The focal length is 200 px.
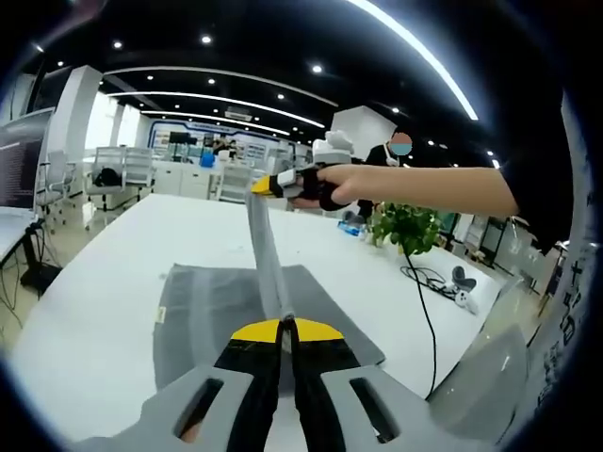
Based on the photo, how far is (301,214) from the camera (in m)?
1.299

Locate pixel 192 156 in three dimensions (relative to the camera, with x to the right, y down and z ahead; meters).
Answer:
(-2.965, -2.098, 4.976)

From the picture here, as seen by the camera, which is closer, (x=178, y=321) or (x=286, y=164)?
(x=178, y=321)

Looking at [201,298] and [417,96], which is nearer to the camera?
[201,298]

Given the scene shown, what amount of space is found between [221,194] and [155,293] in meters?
2.557

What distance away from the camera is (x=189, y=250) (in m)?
0.514

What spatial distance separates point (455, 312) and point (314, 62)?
353.1 centimetres

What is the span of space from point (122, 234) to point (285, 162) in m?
3.483

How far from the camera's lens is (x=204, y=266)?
1.507 ft

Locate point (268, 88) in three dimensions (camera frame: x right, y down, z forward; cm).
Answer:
(-62.2, -323.8, 372.5)

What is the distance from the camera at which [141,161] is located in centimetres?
202.2

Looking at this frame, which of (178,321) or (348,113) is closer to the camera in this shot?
(178,321)

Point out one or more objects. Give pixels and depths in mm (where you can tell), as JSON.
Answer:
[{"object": "grey towel", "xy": [212, 315], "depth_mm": 319}, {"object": "taut strip", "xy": [267, 253]}, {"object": "black cable", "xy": [425, 311]}, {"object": "white table", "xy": [104, 311]}, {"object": "potted plant", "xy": [407, 226], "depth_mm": 802}]

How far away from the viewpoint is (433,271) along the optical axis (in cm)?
85.3

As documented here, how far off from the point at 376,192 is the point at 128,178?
9.783 ft

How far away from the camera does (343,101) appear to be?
3431 millimetres

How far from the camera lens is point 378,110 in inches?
129.32

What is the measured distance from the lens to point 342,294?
0.507 meters
